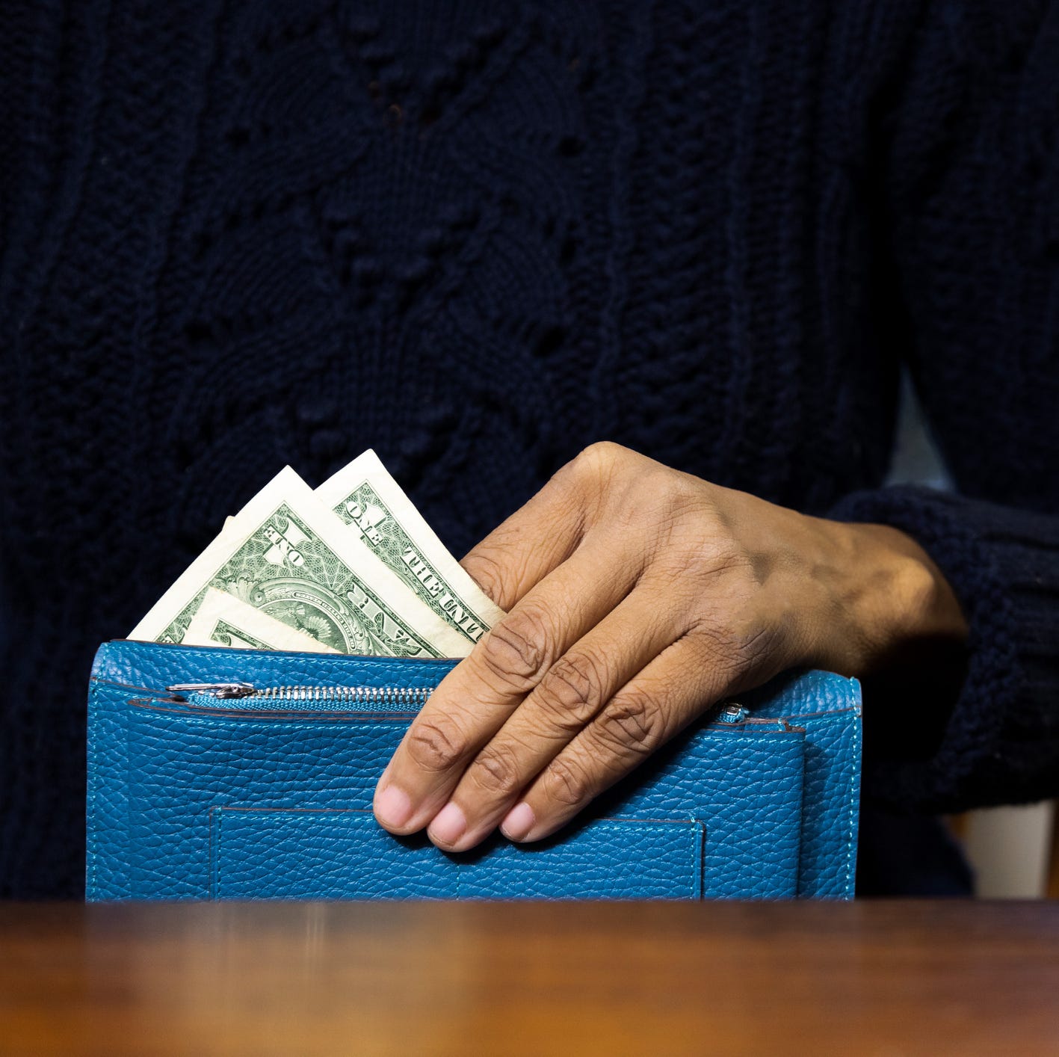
which of the wallet front pocket and the spot at pixel 537,39 does the camera see from farther away
Answer in a sentence.
=> Comparing the wallet front pocket with the spot at pixel 537,39, the object at greater depth is the spot at pixel 537,39.
In this picture, how far from the camera is the blue leather wallet? Answer in a sentence.
=> In camera coordinates, the blue leather wallet has a depth of 0.432 m.
What distance is the spot at pixel 918,711 from the camera at? Answer in a sentence.
=> From the lens, the spot at pixel 918,711 is about 0.580 m away.
Using depth, how far is the wallet front pocket at pixel 444,875 from the blue leather wallet at pixel 330,741? Answer in a sentence.
=> A string stretched from the wallet front pocket at pixel 444,875 to the blue leather wallet at pixel 330,741 would measure 0.047 m.
How far is the spot at pixel 372,832 from me, looking through this camera? Answer in a sentence.
=> The spot at pixel 372,832 sits 0.430 m from the camera.
Find the depth of the spot at pixel 1010,655. Answer in a sentence.
=> From the lens, the spot at pixel 1010,655 is about 0.519 m away.
Checking: how far is the spot at pixel 537,39 from the spot at pixel 1010,655? Answer in a sentence.
=> The spot at pixel 537,39 and the spot at pixel 1010,655 are 0.280 m apart.
